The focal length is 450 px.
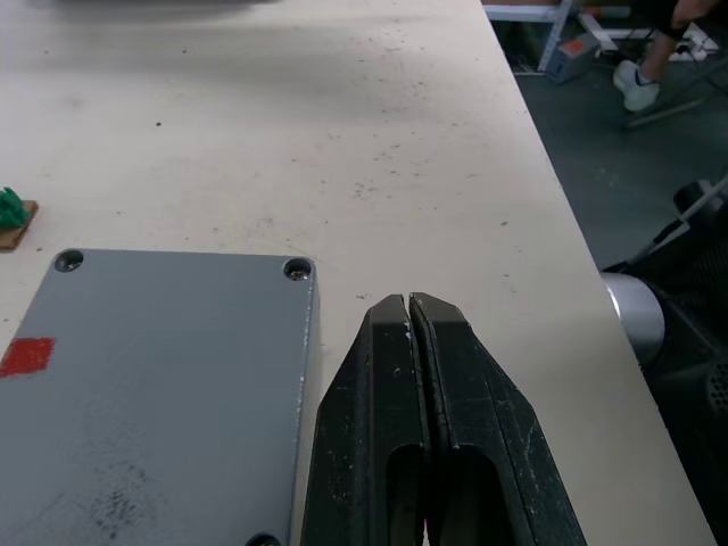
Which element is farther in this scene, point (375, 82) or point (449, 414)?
point (375, 82)

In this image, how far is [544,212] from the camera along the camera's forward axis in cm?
21.8

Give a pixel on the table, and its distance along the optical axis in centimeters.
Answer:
[341, 138], 24.2 centimeters

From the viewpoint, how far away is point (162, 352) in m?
0.106

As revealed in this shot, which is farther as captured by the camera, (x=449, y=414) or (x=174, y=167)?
(x=174, y=167)

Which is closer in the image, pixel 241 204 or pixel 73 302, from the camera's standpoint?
pixel 73 302

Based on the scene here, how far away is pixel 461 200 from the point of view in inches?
8.65

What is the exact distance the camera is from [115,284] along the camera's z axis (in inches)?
4.57

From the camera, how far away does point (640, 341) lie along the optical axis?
0.293 m

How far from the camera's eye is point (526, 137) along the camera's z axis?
251 mm

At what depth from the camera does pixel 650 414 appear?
0.535 ft

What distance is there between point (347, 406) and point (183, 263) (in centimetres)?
7.6

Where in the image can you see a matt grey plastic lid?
(154,387)

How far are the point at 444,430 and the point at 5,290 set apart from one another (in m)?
0.196

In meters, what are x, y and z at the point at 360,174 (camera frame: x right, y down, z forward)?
(-0.003, -0.050, 0.227)

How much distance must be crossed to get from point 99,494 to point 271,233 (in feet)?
0.425

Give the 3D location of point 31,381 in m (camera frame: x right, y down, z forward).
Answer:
(-0.077, 0.025, 0.100)

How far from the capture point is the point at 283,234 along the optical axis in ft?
0.661

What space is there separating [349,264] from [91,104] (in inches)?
7.13
